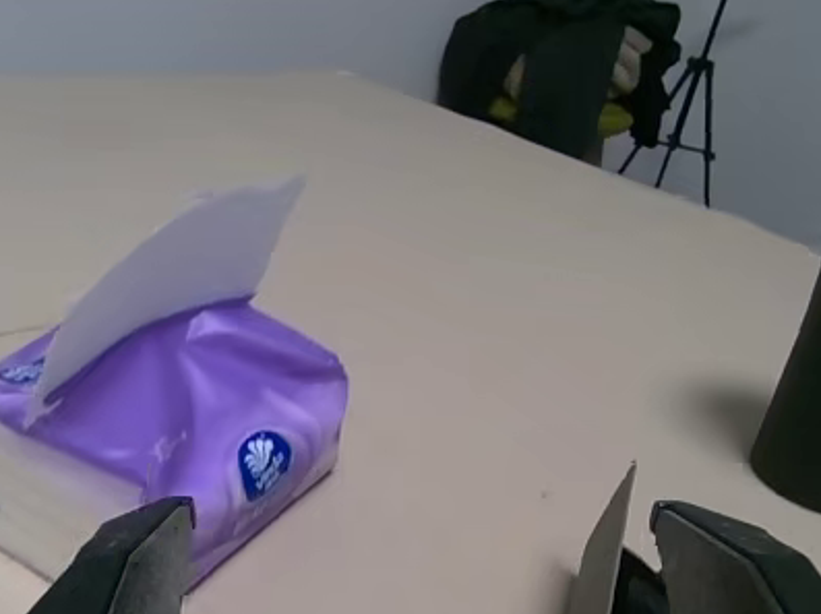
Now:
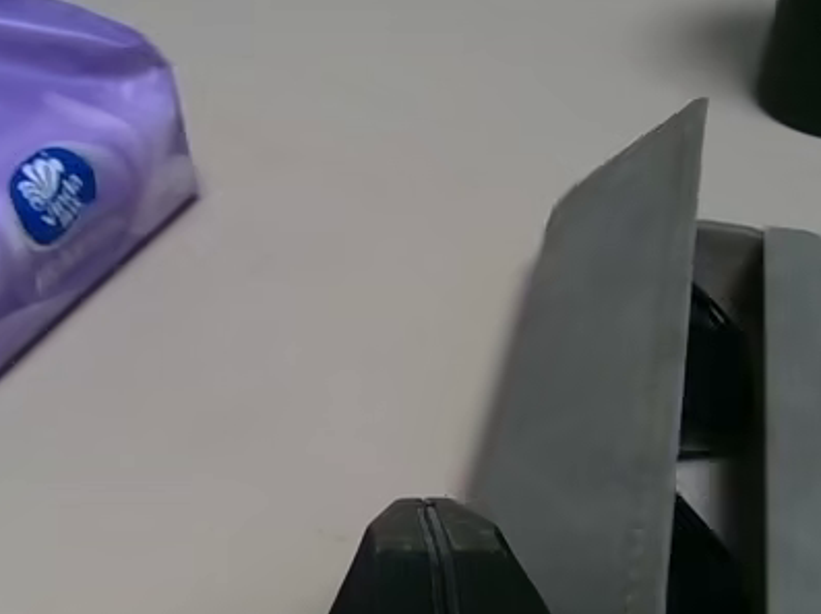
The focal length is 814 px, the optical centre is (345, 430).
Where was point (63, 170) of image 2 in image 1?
[273, 449]
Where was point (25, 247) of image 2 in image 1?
[241, 502]
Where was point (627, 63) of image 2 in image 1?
[654, 417]
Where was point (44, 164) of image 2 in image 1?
[262, 443]
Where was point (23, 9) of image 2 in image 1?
[256, 325]
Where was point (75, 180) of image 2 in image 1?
[280, 457]
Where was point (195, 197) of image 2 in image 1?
[330, 472]
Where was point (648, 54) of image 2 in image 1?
[669, 413]
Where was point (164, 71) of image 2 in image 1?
[343, 382]
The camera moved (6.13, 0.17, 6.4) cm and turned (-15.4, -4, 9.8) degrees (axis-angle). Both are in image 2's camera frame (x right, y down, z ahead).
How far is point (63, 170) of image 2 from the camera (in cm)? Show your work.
In image 1: (273, 449)
Lens distortion: small
With the camera's turn undone = (273, 449) rotated by (15.4, 4, -9.8) degrees = (314, 235)
Parallax in x = 314 − 63 = 251 px
Pixels from centre = 314 − 345 = -31 px
Depth = (focal length × move right − pixels from centre × move ahead) / parallax = (814 × 6.13 − (-31) × 6.4) / 251 = (4989.82 − (-198.4)) / 251 = 5188.22 / 251 = 20.7 cm
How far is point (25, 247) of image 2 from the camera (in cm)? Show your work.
In image 1: (241, 502)
Lens distortion: small
With the camera's turn undone = (241, 502) rotated by (15.4, 4, -9.8) degrees = (293, 295)
Parallax in x = 293 − 25 = 268 px
Pixels from centre = 293 − 345 = -52 px
Depth = (focal length × move right − pixels from centre × move ahead) / parallax = (814 × 6.13 − (-52) × 6.4) / 268 = (4989.82 − (-332.8)) / 268 = 5322.62 / 268 = 19.9 cm
